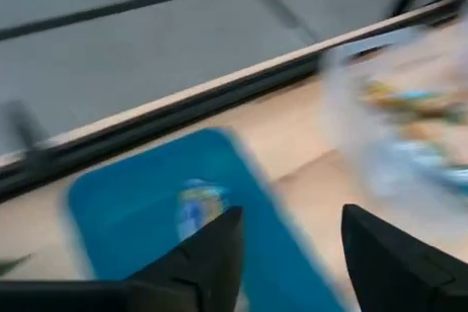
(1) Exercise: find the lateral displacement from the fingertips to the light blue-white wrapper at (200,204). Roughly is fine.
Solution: Maybe 7 cm to the left.
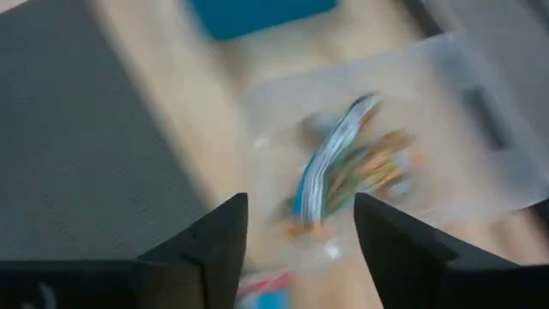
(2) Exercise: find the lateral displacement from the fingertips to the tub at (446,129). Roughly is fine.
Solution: Maybe 16 cm to the right.
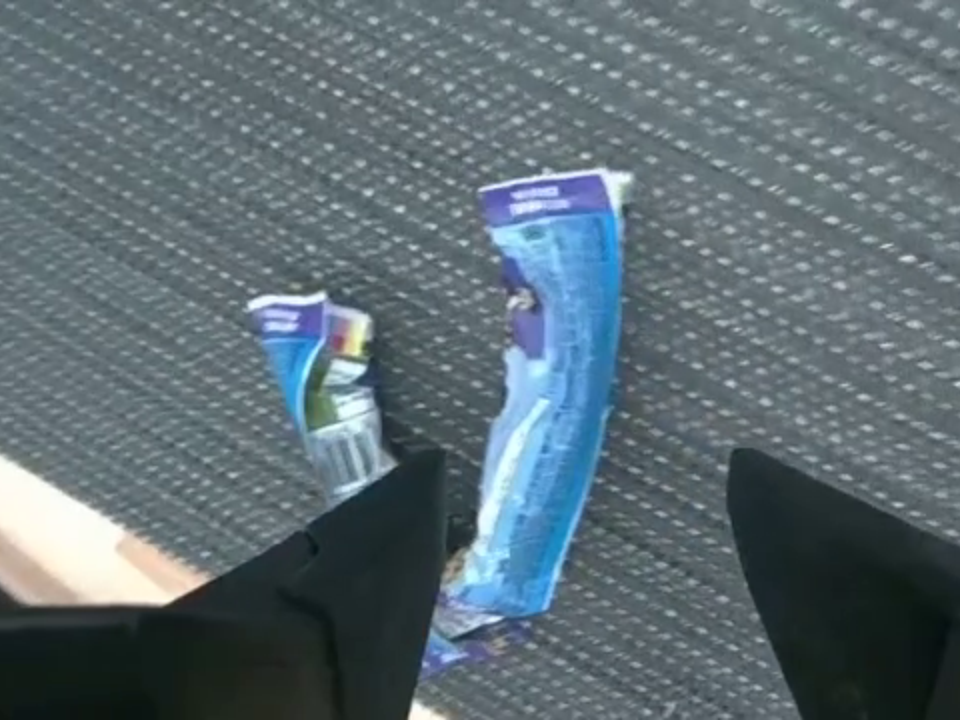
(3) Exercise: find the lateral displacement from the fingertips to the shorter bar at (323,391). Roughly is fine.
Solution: Maybe 7 cm to the left.
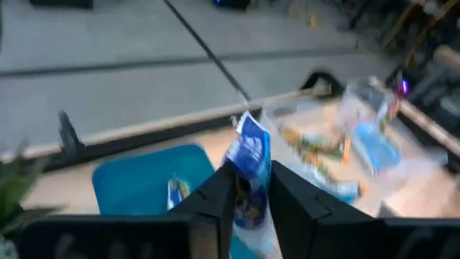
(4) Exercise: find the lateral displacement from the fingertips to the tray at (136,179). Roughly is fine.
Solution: Maybe 13 cm to the left.
